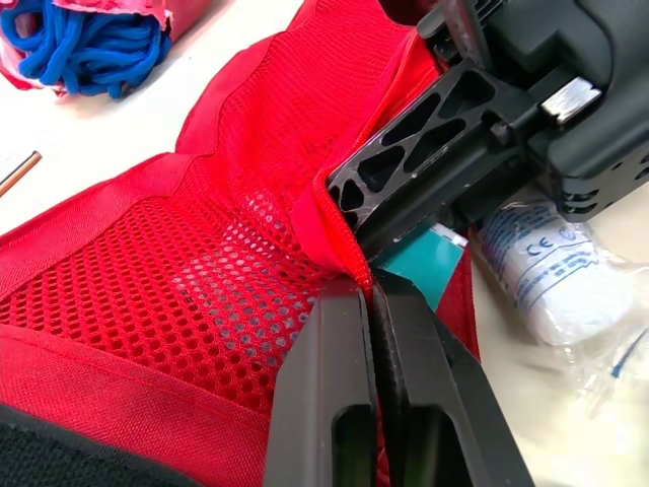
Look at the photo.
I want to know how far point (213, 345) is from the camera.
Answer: About 0.107 m.
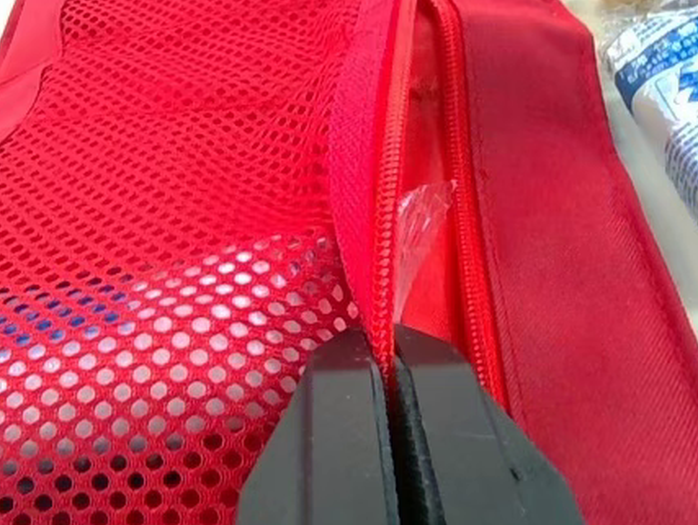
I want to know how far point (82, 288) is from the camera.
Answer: About 0.116 m.
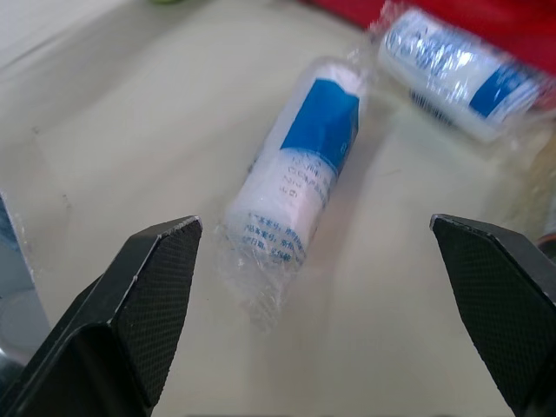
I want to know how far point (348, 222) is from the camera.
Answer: About 0.135 m.
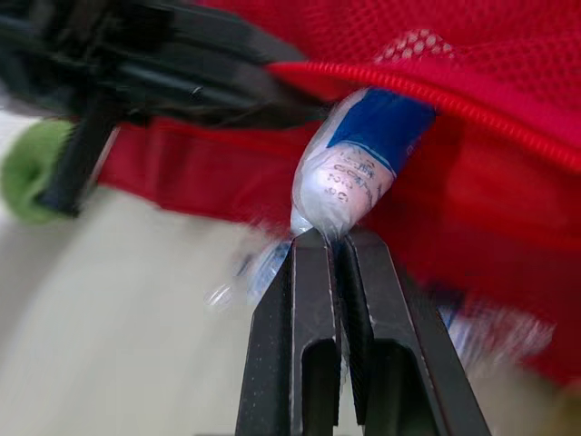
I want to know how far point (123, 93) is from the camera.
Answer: About 0.112 m.
